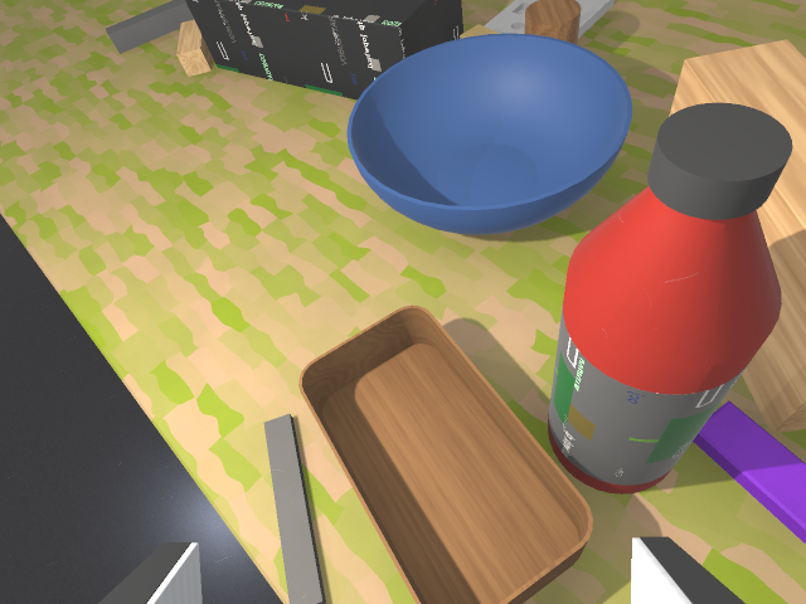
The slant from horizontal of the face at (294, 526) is 0°.
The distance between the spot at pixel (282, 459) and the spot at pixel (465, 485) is 4.0 in.
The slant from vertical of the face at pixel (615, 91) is 10°.
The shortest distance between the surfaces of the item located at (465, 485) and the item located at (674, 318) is 0.5 in.
